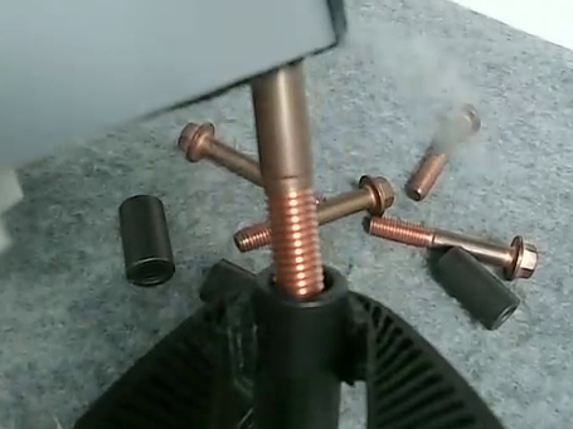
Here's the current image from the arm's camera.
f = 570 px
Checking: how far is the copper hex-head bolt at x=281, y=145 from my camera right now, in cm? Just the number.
10.9

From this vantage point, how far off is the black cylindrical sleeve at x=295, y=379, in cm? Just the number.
11.6

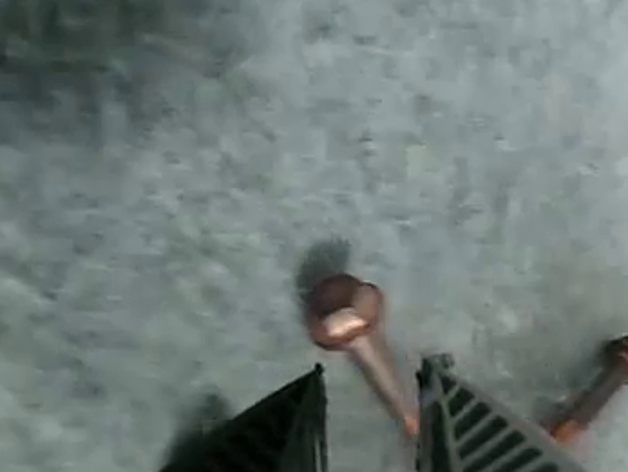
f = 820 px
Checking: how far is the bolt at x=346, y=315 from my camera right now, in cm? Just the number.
19.5

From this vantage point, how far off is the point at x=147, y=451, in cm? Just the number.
17.5

